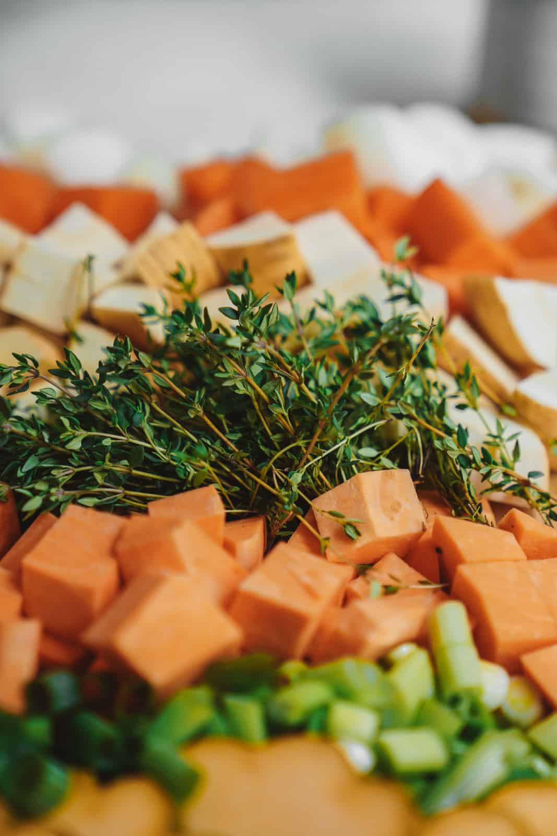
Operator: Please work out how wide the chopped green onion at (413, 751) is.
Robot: Around 8 millimetres across.
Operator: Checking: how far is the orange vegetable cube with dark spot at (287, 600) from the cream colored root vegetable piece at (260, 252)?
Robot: About 118 millimetres.
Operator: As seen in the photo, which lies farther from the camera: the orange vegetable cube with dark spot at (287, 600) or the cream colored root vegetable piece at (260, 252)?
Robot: The cream colored root vegetable piece is the farther one.
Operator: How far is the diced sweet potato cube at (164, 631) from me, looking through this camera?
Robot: It's roughly 166 millimetres from the lens.
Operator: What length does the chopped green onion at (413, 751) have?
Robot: 12 millimetres end to end.
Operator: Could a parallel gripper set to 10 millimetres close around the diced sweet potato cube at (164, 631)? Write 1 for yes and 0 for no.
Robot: 0
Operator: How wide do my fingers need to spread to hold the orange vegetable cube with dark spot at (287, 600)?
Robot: About 22 millimetres.
